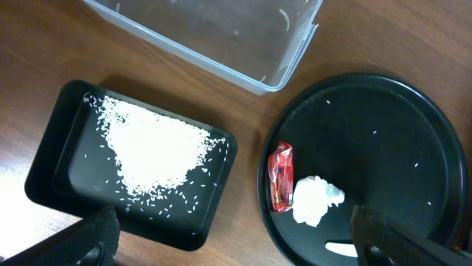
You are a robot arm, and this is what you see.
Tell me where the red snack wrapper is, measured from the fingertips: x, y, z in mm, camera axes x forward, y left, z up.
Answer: (288, -72, -6)
